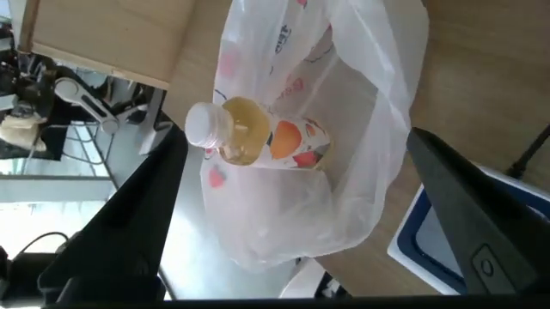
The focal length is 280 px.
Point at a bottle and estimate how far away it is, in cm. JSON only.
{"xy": [260, 140], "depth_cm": 27.3}
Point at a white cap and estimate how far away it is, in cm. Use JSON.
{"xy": [209, 120], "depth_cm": 23.9}
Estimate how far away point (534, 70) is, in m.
0.22
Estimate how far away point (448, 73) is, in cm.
26.2
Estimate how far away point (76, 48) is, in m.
0.52
